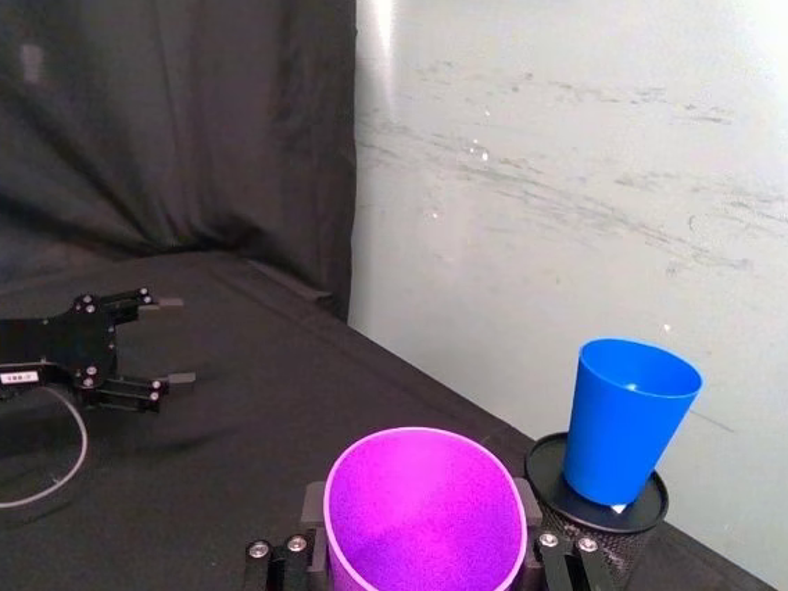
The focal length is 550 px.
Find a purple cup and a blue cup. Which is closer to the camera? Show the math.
Purple cup: pixel (423, 511), depth ≈ 16.8 cm
Blue cup: pixel (636, 393), depth ≈ 26.9 cm
Comparison: 16.8 < 26.9
Answer: purple cup
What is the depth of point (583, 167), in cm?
68.3
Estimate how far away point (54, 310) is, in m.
0.669
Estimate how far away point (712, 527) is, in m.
0.671
